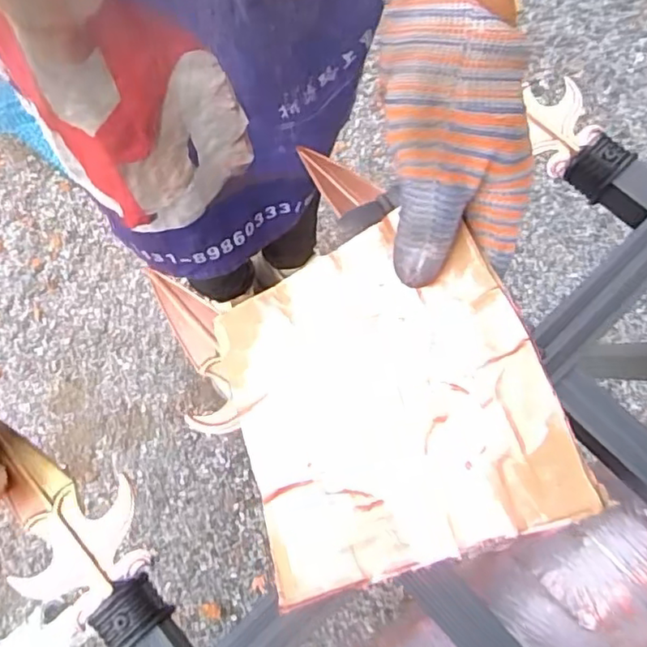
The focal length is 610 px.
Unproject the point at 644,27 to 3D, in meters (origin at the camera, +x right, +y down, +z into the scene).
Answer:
(0.612, -0.564, 1.152)

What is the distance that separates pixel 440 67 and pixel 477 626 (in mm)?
281

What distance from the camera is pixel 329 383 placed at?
1.022 feet

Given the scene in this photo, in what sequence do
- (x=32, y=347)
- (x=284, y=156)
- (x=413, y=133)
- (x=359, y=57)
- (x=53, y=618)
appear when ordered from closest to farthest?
1. (x=413, y=133)
2. (x=359, y=57)
3. (x=284, y=156)
4. (x=53, y=618)
5. (x=32, y=347)

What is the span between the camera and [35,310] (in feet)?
3.540

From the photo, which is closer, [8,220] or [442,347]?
[442,347]

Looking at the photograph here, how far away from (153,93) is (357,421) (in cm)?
26.9

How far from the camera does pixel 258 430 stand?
0.320 m

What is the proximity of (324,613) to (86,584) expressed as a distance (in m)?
0.139

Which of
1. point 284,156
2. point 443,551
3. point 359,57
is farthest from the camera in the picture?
point 284,156

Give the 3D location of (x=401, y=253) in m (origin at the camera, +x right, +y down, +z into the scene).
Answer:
(0.035, -0.031, 0.272)

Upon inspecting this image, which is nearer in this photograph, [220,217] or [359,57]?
[359,57]

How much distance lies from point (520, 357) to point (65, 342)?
3.163ft

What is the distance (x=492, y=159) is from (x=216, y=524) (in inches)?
33.35

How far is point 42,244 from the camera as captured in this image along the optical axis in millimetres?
1122

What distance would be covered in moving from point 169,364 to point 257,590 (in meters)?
0.391

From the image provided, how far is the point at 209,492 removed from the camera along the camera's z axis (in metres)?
0.972

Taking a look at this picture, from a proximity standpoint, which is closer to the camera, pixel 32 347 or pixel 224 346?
pixel 224 346

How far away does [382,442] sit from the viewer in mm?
294

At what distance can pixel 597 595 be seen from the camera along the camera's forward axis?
354 mm

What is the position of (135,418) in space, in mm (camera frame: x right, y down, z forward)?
(-312, 159, 1008)

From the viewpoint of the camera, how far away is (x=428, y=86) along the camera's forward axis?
0.233 metres

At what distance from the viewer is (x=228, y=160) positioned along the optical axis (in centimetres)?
50.8
